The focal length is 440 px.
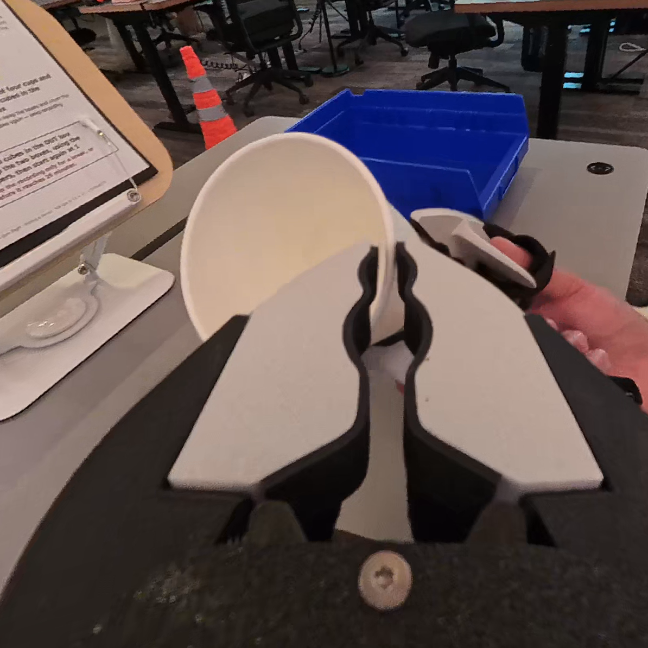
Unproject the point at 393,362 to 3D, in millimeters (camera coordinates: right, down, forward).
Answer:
(42, 19, 244)

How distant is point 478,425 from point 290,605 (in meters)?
0.036

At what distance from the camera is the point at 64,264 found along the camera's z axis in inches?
26.31

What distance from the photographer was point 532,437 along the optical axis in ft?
0.220

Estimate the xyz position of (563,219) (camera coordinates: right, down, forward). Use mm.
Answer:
(296, -130, 481)

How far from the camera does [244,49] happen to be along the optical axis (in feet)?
9.283

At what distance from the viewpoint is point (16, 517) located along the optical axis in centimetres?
40.7

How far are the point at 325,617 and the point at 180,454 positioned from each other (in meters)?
0.034

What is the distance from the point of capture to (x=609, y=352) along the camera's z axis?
233 millimetres

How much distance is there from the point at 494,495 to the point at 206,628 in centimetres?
3.9

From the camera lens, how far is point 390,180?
1.594 ft

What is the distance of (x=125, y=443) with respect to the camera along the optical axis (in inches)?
3.02

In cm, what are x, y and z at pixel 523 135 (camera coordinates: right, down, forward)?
(27.8, -26.2, 53.7)

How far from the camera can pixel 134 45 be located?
4.420 m

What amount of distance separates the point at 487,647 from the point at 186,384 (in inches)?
2.39

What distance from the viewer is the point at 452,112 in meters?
0.582
